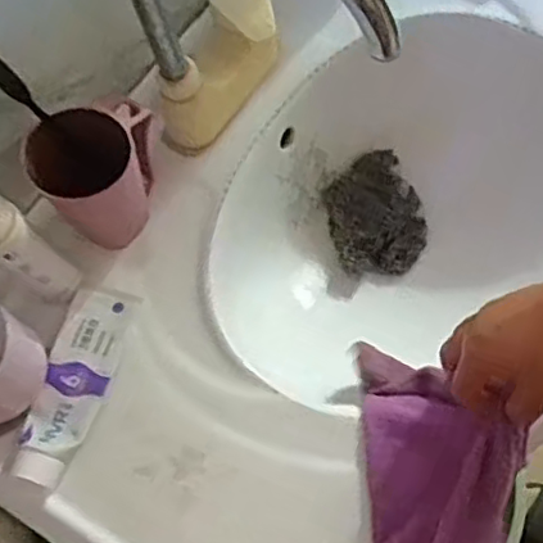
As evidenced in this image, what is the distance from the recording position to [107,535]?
584 mm

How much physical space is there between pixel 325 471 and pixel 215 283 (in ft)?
0.627

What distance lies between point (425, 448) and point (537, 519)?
736mm

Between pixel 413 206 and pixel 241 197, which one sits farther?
pixel 413 206

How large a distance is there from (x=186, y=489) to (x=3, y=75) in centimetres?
32.6

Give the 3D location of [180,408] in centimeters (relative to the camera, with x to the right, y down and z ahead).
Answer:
(-7.1, 11.0, 61.5)

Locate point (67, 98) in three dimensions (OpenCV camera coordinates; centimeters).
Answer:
(-16.4, -14.2, 65.4)

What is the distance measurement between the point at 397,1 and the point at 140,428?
469 mm

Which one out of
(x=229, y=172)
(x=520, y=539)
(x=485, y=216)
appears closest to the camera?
(x=229, y=172)

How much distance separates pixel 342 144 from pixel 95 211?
1.247 feet

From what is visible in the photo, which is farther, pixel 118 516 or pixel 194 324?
pixel 194 324

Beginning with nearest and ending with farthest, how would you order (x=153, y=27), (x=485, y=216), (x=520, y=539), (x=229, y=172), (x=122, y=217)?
(x=153, y=27) → (x=122, y=217) → (x=229, y=172) → (x=485, y=216) → (x=520, y=539)

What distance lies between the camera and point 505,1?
0.714m

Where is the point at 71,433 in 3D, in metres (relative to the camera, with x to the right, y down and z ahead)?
(-0.152, 0.125, 0.605)

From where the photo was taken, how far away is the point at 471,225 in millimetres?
952

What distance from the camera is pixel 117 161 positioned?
1.873 feet

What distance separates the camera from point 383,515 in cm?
56.0

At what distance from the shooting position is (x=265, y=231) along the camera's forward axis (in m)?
0.740

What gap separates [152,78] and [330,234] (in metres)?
0.245

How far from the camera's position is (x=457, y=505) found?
55.3cm

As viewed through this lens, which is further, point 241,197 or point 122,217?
point 241,197

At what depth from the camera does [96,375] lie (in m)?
0.624

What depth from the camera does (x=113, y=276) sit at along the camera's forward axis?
2.202ft
